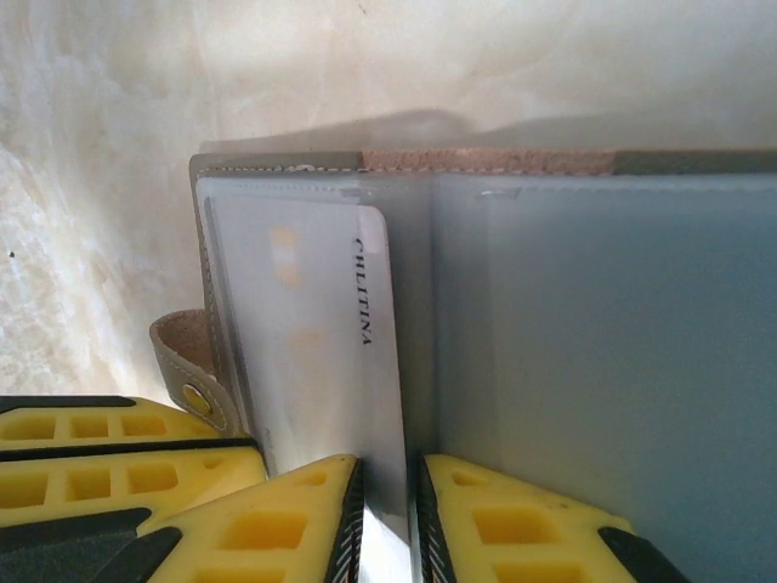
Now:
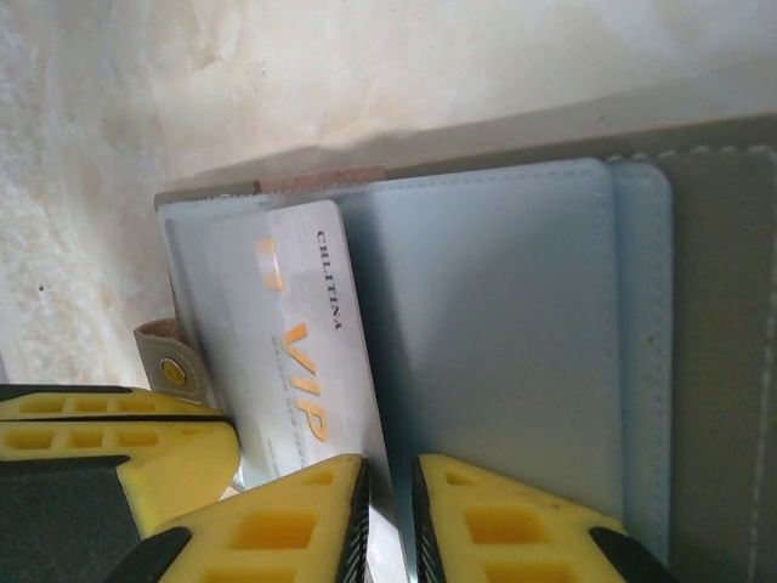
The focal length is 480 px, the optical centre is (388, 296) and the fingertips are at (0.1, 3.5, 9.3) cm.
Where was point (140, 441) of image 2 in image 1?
[156, 484]
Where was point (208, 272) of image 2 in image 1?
[256, 265]
